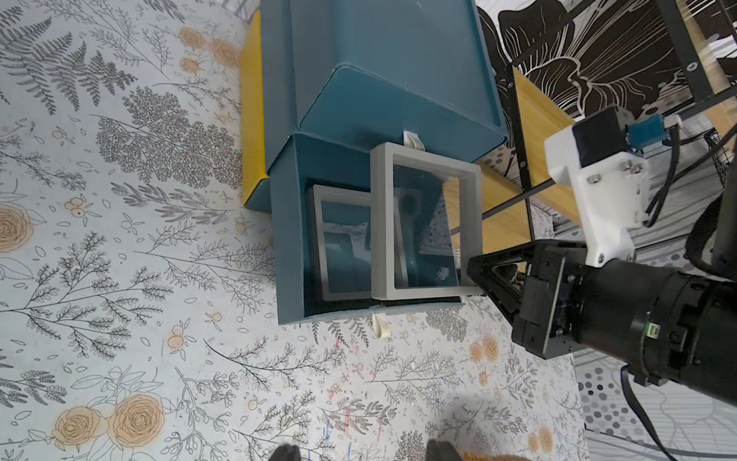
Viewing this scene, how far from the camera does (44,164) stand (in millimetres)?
305

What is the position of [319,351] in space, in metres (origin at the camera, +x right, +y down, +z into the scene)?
(-0.058, 0.133, 0.393)

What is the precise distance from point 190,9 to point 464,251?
43.8cm

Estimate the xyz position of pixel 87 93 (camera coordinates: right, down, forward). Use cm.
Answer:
(-28.0, -12.7, 34.7)

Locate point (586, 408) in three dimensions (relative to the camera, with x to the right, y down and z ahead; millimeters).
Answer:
(476, 367, 737)

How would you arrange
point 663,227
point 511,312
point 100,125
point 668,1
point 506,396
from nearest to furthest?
point 511,312
point 100,125
point 668,1
point 506,396
point 663,227

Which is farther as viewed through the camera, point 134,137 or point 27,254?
point 134,137

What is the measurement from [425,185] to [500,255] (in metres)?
0.084

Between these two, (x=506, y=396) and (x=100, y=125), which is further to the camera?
(x=506, y=396)

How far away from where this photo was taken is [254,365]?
1.135ft

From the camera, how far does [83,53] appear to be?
35.8cm

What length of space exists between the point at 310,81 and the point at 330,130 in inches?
1.52

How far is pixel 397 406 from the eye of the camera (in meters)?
0.429

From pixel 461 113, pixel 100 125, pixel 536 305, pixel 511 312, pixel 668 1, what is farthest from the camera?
pixel 668 1

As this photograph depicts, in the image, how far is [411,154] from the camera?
0.921 feet

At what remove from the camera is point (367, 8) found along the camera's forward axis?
0.901 feet

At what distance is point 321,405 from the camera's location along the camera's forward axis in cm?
37.2

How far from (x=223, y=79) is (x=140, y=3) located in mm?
111

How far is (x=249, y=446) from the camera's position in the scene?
317 millimetres

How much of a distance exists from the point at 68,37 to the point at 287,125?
261 mm

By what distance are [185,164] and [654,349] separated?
426mm

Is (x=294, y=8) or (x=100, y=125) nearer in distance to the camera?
(x=294, y=8)

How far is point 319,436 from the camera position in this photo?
1.175ft
